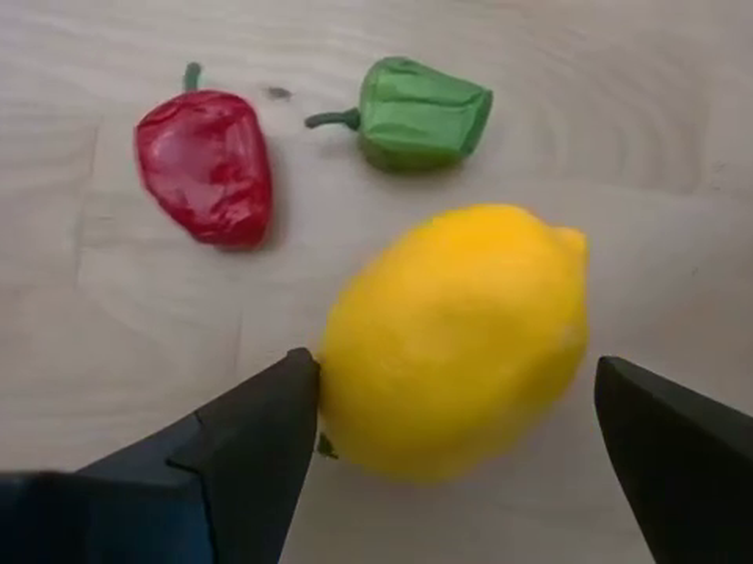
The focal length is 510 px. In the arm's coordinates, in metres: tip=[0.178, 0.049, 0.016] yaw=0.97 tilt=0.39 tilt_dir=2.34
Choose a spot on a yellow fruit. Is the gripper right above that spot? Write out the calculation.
Yellow fruit: pixel (457, 334)
Where the gripper would land: (467, 371)
Offset right in the picture: about -0.003 m
Offset up in the picture: about 0.009 m
Picture right, in the arm's axes = (cos(yaw), sin(yaw)) = (cos(0.97), sin(0.97)) = (0.565, 0.825)
Picture up, in the arm's axes = (-sin(yaw), cos(yaw)) = (-0.825, 0.565)
Move = offset right * picture right + offset up * picture up = -0.003 * (0.565, 0.825) + 0.009 * (-0.825, 0.565) = (-0.009, 0.003) m
Target = tip + move = (0.178, 0.049) + (-0.009, 0.003) = (0.169, 0.052) m
Length of the move = sqrt((-0.009)^2 + 0.003^2) = 0.009 m
Lined up (within 0.02 m)? 0.009 < 0.02, so yes
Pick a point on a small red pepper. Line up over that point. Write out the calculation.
Small red pepper: pixel (200, 138)
Where the gripper would land: (467, 371)
Offset right in the picture: about -0.060 m
Offset up in the picture: about 0.052 m
Picture right, in the arm's axes = (cos(yaw), sin(yaw)) = (cos(0.97), sin(0.97)) = (0.565, 0.825)
Picture up, in the arm's axes = (-sin(yaw), cos(yaw)) = (-0.825, 0.565)
Move = offset right * picture right + offset up * picture up = -0.060 * (0.565, 0.825) + 0.052 * (-0.825, 0.565) = (-0.077, -0.020) m
Target = tip + move = (0.178, 0.049) + (-0.077, -0.020) = (0.101, 0.029) m
Length of the move = sqrt((-0.077)^2 + (-0.020)^2) = 0.080 m
Lined up before the move (within 0.02 m)? 0.080 >= 0.02, so no
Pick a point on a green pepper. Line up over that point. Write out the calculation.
Green pepper: pixel (419, 116)
Where the gripper would land: (467, 371)
Offset right in the picture: about -0.009 m
Offset up in the picture: about 0.058 m
Picture right, in the arm's axes = (cos(yaw), sin(yaw)) = (cos(0.97), sin(0.97)) = (0.565, 0.825)
Picture up, in the arm's axes = (-sin(yaw), cos(yaw)) = (-0.825, 0.565)
Move = offset right * picture right + offset up * picture up = -0.009 * (0.565, 0.825) + 0.058 * (-0.825, 0.565) = (-0.053, 0.025) m
Target = tip + move = (0.178, 0.049) + (-0.053, 0.025) = (0.125, 0.074) m
Length of the move = sqrt((-0.053)^2 + 0.025^2) = 0.059 m
Lined up before the move (within 0.02 m)? 0.059 >= 0.02, so no
